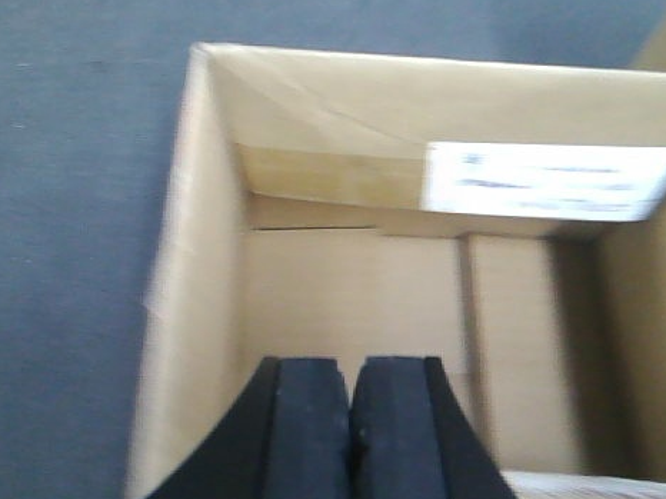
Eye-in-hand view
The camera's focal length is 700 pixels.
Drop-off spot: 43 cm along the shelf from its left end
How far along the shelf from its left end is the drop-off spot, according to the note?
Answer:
The drop-off spot is 43 cm along the shelf from its left end.
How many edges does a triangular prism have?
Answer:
A triangular prism has nine edges.
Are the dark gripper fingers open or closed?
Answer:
Closed, or very nearly
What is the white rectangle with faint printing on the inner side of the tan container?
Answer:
A printed label
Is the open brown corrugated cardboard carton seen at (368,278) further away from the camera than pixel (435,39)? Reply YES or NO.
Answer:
NO
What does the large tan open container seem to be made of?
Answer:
Cardboard
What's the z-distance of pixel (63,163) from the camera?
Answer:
41.0 cm
